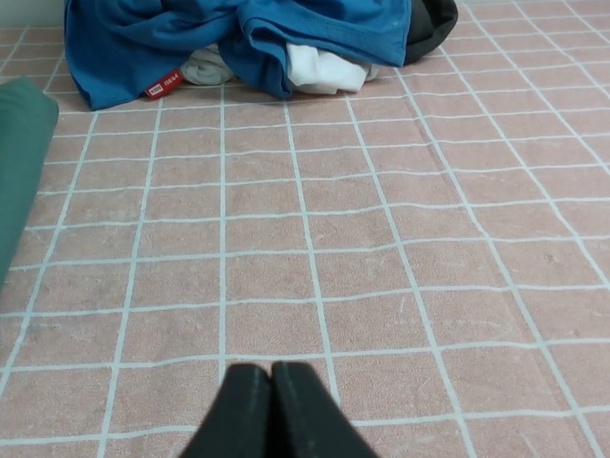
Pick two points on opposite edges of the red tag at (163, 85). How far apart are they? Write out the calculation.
Real size ≈ 3.1 cm
Edges: (148, 96), (180, 75)
Size in the image = sqrt((180 - 148)^2 + (96 - 75)^2) = 38 px
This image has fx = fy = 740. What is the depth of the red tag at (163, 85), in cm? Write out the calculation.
Depth = focal length * real size / size in the image = 740 * 3.1 / 38 = 60.4 cm
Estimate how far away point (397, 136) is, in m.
0.514
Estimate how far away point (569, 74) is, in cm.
58.9
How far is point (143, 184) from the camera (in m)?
0.470
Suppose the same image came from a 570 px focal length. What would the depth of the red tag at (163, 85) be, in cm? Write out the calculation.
Depth = focal length * real size / size in the image = 570 * 3.1 / 38 = 46.5 cm
